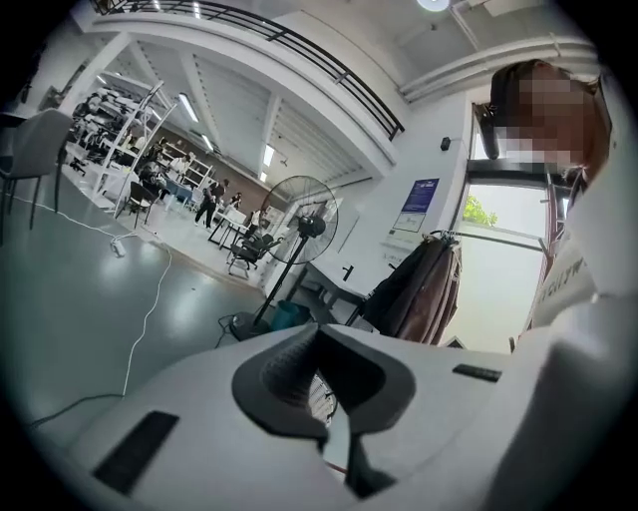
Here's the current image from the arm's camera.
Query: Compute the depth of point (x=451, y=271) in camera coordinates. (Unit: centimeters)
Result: The depth is 70 cm.
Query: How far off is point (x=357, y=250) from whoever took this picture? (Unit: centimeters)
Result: Close to 177 cm.
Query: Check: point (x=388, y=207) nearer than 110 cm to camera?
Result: No
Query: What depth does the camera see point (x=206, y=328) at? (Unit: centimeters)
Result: About 87 cm.
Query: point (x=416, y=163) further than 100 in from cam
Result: No
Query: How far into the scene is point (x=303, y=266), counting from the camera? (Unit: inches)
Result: Roughly 68 in from the viewpoint.
